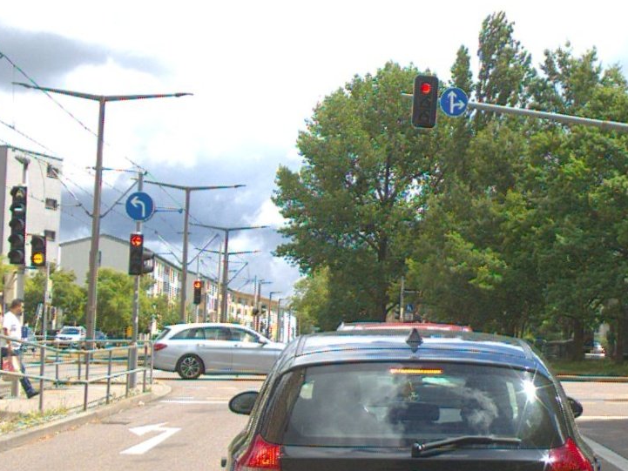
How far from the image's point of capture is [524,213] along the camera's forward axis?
6608cm

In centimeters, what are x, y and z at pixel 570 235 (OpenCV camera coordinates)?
(1033, 0, 5596)

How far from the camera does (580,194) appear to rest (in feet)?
196

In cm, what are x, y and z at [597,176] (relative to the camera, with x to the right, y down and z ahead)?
(1291, -259, 6331)

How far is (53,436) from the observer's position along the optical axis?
58.5 feet

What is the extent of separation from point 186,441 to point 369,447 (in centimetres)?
1225

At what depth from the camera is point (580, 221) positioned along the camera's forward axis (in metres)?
57.0

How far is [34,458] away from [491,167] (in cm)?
5646

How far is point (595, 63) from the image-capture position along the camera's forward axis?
234 ft

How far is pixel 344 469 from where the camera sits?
5.27 meters

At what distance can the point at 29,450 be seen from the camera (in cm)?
1600

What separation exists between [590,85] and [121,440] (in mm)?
54892

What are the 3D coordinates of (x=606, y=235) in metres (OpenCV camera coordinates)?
(12.11, -0.01, 57.46)

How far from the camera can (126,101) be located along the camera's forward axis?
2121 inches

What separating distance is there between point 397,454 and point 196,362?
31825mm

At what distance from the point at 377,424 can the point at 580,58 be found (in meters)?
67.4

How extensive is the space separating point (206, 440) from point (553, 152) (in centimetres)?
4552

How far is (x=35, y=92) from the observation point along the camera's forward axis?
5380cm
